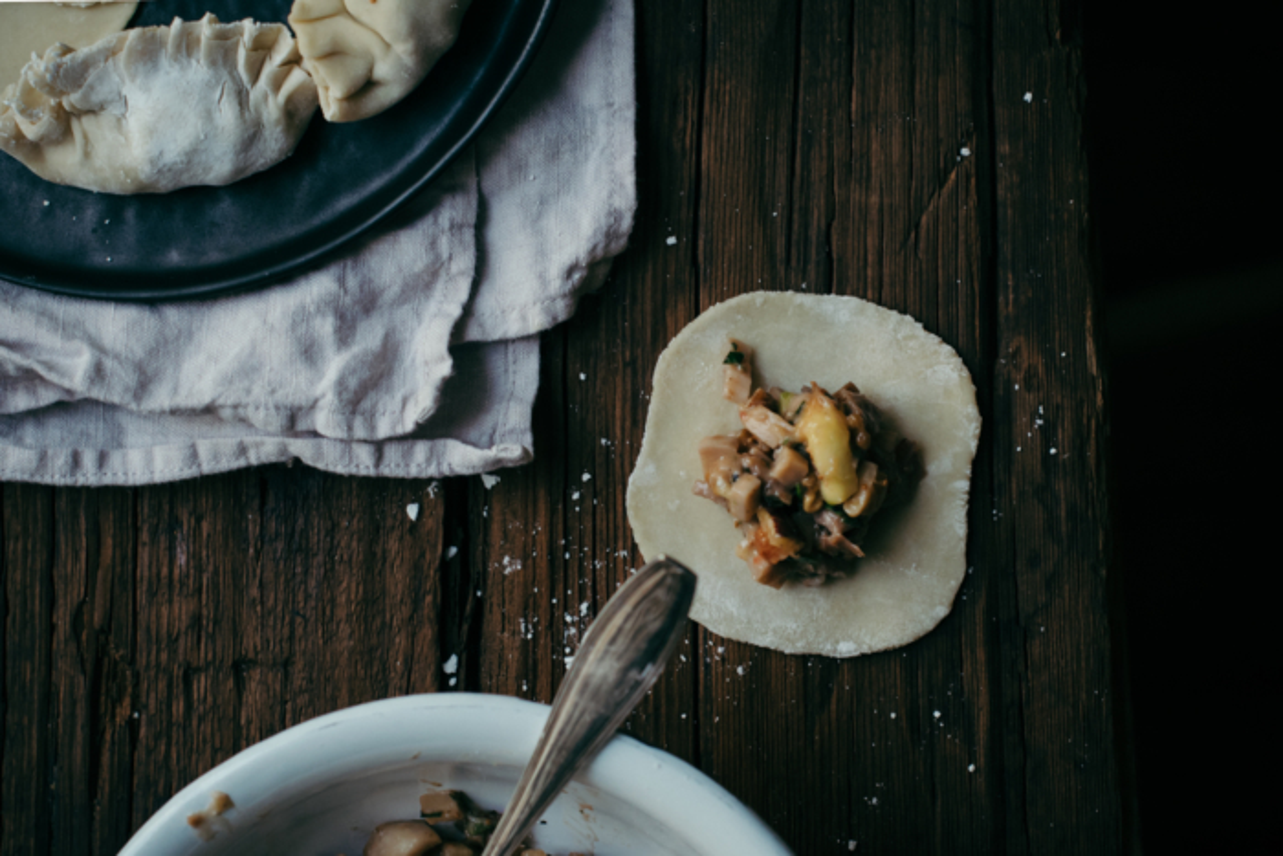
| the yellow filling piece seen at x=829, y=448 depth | 265 mm |
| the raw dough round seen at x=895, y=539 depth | 292 mm |
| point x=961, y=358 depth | 299 mm |
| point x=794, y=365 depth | 294 mm |
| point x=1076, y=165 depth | 301 mm |
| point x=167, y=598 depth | 306 mm |
